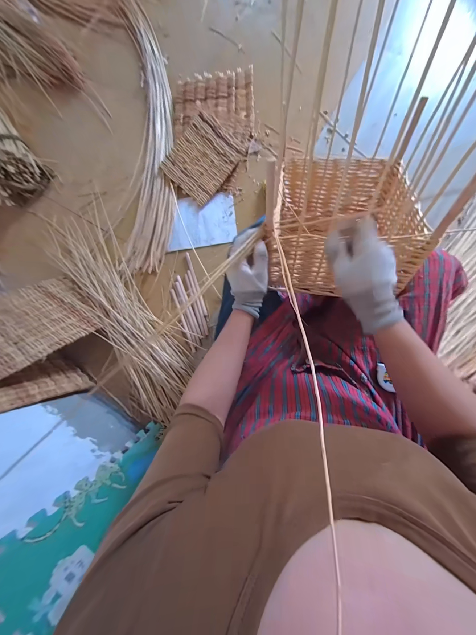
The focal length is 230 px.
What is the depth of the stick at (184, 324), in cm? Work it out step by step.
Edges: (170, 289), (194, 352)
Actual span: about 26.9 cm
Span in pixels = sqrt((194 - 170)^2 + (352 - 289)^2) = 67 px
Distance = focal length * actual span / span in pixels = 230 * 26.9 / 67 = 92.3 cm
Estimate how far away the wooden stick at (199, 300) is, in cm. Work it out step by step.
Edges: (185, 254), (209, 333)
Actual span: about 33.5 cm
Span in pixels = sqrt((209 - 185)^2 + (333 - 254)^2) = 83 px
Distance = focal length * actual span / span in pixels = 230 * 33.5 / 83 = 92.8 cm
